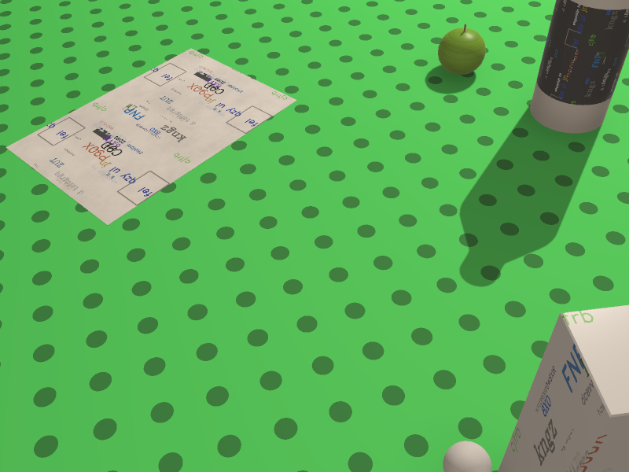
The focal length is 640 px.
depth at the spot at <106, 200> ... 0.71 m
the spot at <171, 0> → the spot at <266, 110> length ... 0.36 m
the spot at <208, 34> depth estimate ... 0.96 m
distance camera to the spot at <266, 110> ... 0.82 m
